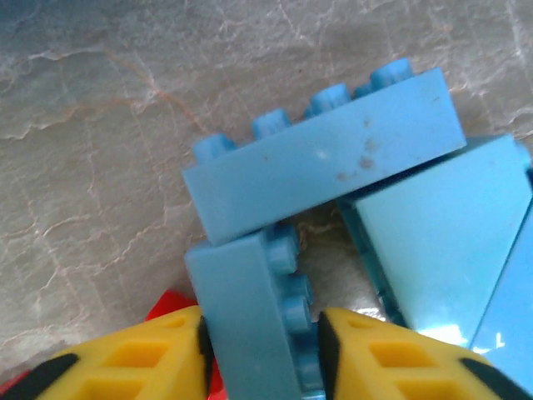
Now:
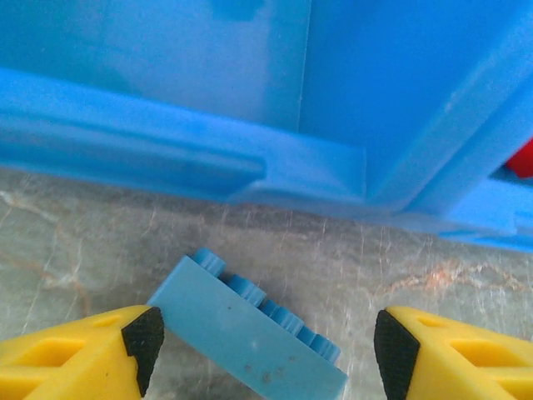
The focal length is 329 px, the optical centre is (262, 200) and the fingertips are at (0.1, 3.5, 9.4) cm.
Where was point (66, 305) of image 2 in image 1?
[167, 117]
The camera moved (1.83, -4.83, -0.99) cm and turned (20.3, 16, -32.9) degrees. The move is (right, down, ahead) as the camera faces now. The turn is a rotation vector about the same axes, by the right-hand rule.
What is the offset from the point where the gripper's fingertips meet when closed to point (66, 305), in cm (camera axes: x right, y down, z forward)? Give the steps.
Match in image 1: (167, 117)
Lens distortion: small
Corrected for the turn = (167, 117) rotated by (-20.3, -16, 32.9) degrees = (103, 160)
Parallax in y = 160 - 305 = -145 px
Pixels from centre = 160 - 200 = -40 px
Depth = (focal length * move down - pixels from centre * move ahead) / parallax = (329 * (-4.83) - (-40) * (-0.99)) / (-145) = (-1589.07 - 39.6) / (-145) = -1628.67 / (-145) = 11.2 cm
Right of the camera = (x - centre x) * depth / focal length = (66 - 262) * 11.2 / 329 = -6.7 cm
Down from the camera = (y - centre y) * depth / focal length = (305 - 200) * 11.2 / 329 = 3.6 cm
From the fingertips = (right, down, depth) - fingertips = (-6.7, 3.6, 11.2) - (0.1, 3.5, 9.4) = (-6.8, 0.1, 1.8) cm
Would closing now pinch that exact spot? no
